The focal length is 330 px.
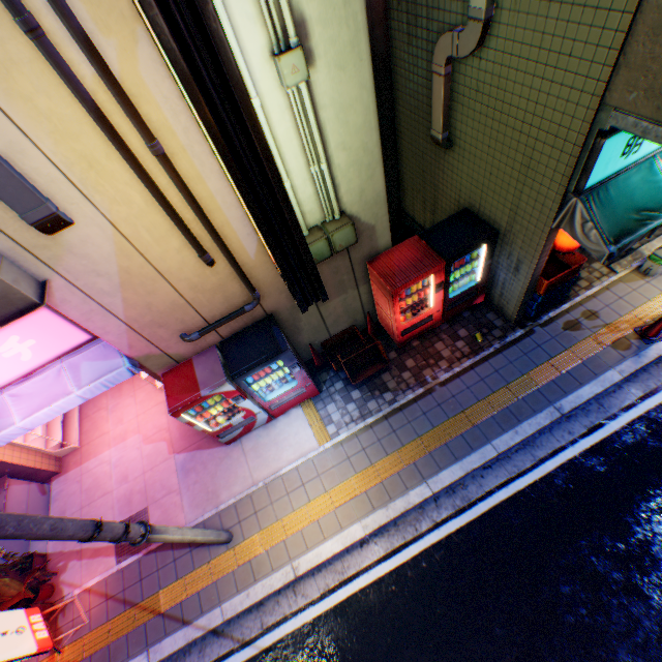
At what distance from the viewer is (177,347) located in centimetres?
582

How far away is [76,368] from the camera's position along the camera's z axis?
5512mm

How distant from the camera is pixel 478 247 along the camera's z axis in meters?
6.04

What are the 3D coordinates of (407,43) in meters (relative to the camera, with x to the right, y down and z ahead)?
(1.34, -5.05, 5.82)

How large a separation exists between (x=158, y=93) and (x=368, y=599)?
24.6 ft

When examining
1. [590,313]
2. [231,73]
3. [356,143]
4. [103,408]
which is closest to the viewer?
[231,73]

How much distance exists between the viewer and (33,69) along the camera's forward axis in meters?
2.85

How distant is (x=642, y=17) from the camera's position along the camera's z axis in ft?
9.86

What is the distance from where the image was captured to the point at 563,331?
6.85m

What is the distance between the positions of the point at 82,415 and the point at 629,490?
466 inches

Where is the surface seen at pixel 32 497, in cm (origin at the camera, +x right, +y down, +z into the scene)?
(-649, 361, 720)

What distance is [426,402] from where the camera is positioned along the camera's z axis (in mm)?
6719

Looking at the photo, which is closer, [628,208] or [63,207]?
[63,207]

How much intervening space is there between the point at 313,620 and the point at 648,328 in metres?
7.98

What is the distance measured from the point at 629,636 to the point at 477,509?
7.44ft

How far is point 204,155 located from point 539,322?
6998 mm

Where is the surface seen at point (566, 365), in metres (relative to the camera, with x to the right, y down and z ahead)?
(4.60, 0.68, 6.47)

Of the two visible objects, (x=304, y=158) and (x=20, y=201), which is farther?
(x=304, y=158)

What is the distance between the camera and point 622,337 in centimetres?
650

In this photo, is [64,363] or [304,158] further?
[64,363]

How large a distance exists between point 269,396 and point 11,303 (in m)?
4.15

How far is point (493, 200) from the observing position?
19.1 feet

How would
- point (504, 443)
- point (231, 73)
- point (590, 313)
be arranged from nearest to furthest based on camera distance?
point (231, 73)
point (504, 443)
point (590, 313)
